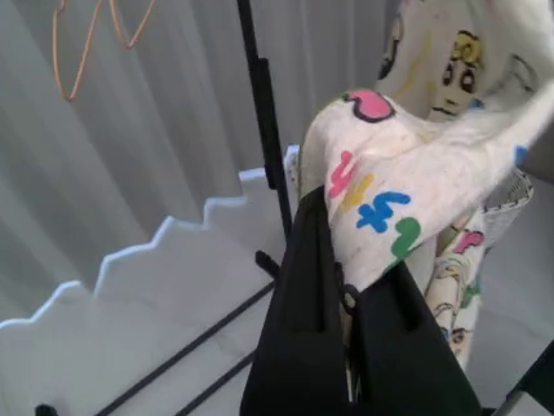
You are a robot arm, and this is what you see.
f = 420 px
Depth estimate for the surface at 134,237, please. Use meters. 1.478 m
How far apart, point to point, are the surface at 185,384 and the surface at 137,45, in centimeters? 91.9 cm
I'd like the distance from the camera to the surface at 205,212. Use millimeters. 1571 mm
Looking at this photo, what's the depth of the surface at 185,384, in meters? 1.132 m
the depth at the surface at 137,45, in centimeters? 113.3 cm
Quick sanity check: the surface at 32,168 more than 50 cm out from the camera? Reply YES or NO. YES
